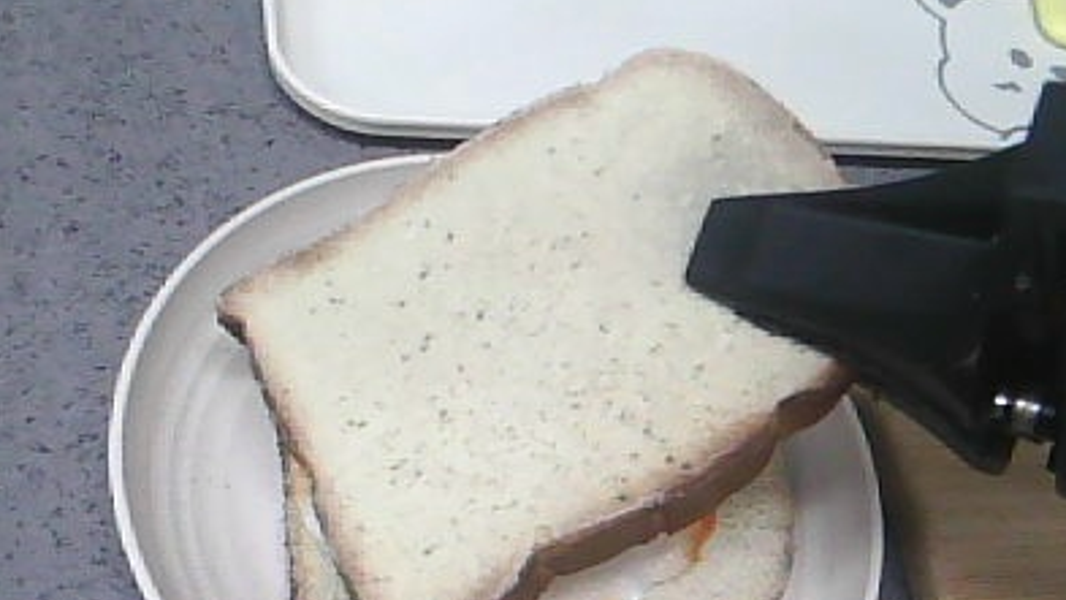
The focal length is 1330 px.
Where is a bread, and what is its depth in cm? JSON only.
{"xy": [508, 397], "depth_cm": 29.4}
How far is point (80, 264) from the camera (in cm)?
37.1
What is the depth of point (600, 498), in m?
0.281
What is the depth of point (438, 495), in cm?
29.0
